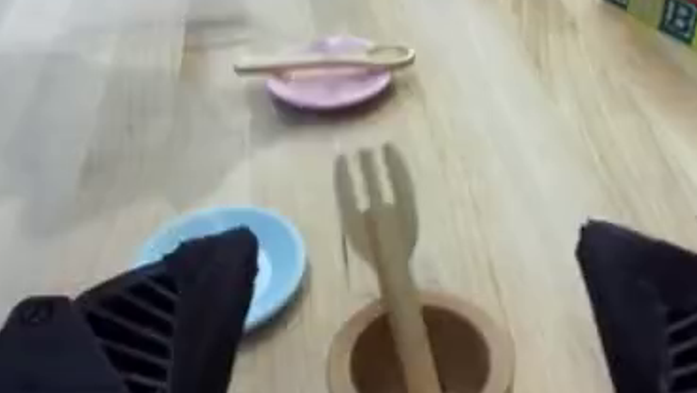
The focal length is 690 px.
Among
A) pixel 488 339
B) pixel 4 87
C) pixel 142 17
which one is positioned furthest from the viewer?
pixel 142 17

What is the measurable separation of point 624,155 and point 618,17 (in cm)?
16.1

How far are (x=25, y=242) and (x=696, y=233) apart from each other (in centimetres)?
32.7

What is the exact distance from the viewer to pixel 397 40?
0.479 m

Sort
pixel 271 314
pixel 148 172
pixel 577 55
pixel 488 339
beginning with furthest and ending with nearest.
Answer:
1. pixel 577 55
2. pixel 148 172
3. pixel 271 314
4. pixel 488 339

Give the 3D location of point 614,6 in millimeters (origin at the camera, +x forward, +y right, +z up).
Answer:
(491, 194, 139)

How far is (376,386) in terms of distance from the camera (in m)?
0.240

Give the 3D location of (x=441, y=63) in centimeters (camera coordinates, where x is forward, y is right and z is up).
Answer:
(45.2, 6.1, 8.7)

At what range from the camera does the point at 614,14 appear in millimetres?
481

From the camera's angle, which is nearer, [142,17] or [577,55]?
[577,55]

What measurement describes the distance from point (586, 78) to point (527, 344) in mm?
213

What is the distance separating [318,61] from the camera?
0.432m

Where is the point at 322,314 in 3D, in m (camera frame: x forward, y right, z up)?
(0.302, -0.011, -0.052)

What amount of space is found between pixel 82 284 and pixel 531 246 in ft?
0.688

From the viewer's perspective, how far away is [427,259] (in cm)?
32.0

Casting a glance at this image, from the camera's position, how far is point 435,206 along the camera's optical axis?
1.138 feet

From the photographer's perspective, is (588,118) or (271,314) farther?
(588,118)

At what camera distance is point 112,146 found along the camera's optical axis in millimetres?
414

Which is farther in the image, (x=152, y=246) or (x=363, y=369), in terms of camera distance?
(x=152, y=246)

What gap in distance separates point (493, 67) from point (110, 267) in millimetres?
259

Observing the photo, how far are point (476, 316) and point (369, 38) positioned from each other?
0.305 metres

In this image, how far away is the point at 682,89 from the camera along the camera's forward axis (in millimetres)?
405

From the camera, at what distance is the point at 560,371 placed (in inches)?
10.47
